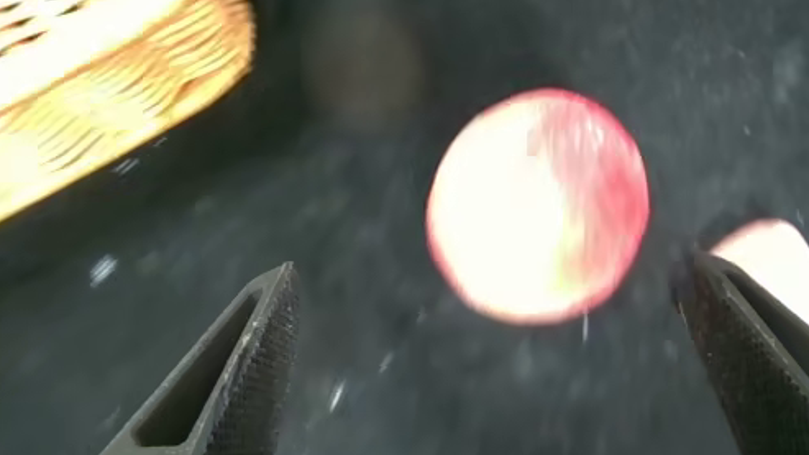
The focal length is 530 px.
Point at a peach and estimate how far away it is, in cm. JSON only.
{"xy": [539, 206], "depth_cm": 14.9}
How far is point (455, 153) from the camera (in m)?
0.165
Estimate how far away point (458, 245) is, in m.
0.163
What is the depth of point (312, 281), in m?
0.195
